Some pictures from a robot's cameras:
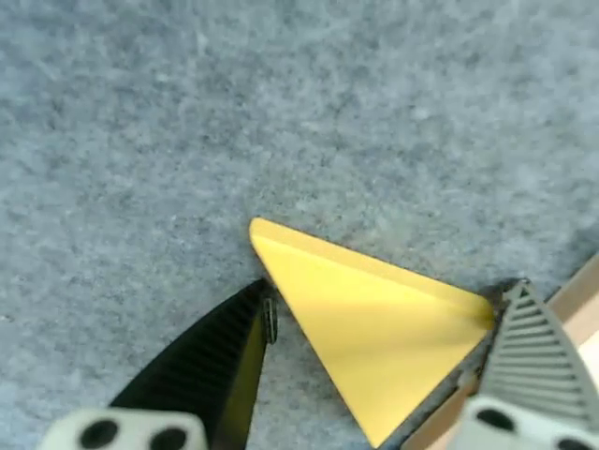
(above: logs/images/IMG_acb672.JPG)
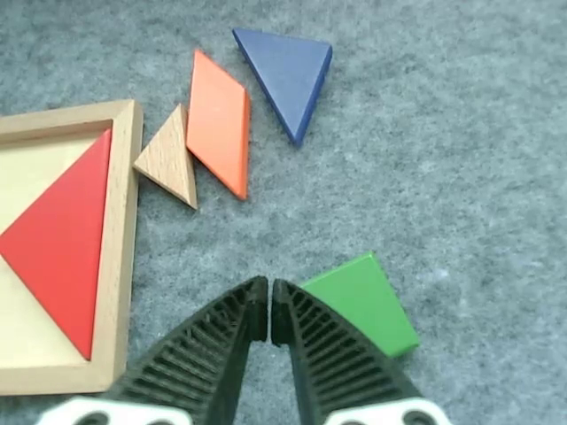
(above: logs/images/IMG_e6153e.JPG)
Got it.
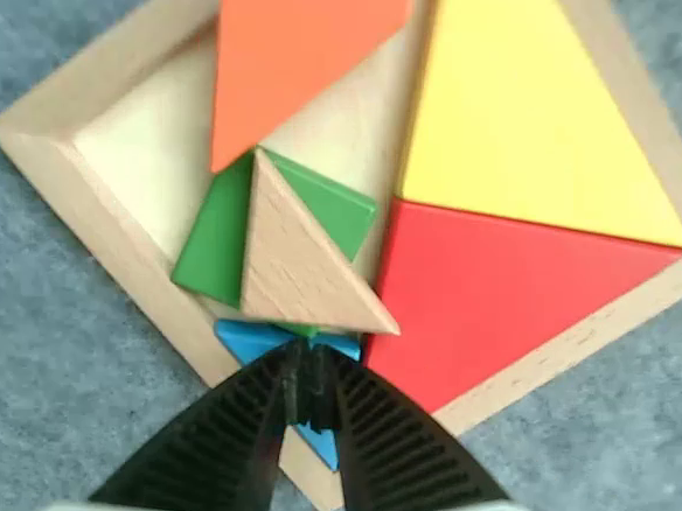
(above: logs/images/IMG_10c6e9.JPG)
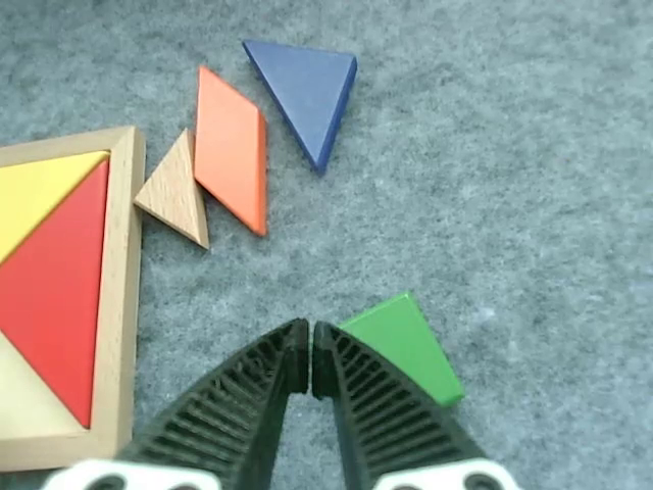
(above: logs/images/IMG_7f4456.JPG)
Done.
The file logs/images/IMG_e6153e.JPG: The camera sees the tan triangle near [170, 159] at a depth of seventeen centimetres.
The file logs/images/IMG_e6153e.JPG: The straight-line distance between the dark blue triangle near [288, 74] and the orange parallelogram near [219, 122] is four centimetres.
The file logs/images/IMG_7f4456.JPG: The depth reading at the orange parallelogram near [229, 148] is seventeen centimetres.
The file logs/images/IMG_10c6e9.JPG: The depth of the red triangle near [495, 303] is twelve centimetres.
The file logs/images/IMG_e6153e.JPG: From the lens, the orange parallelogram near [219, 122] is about seventeen centimetres away.
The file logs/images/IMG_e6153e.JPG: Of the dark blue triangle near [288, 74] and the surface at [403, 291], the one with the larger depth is the dark blue triangle near [288, 74].
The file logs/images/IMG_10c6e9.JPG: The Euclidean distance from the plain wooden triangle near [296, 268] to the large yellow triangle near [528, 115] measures six centimetres.
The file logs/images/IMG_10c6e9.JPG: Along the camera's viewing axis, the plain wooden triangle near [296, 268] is eleven centimetres out.
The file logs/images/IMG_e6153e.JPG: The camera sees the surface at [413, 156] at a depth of sixteen centimetres.
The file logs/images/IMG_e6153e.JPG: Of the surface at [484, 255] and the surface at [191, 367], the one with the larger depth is the surface at [484, 255].
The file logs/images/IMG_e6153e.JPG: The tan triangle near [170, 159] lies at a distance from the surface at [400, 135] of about ten centimetres.
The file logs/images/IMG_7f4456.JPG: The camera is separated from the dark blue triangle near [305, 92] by seventeen centimetres.
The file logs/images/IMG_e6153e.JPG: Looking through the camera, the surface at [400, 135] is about sixteen centimetres away.
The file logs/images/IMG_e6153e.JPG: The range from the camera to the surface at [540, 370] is thirteen centimetres.
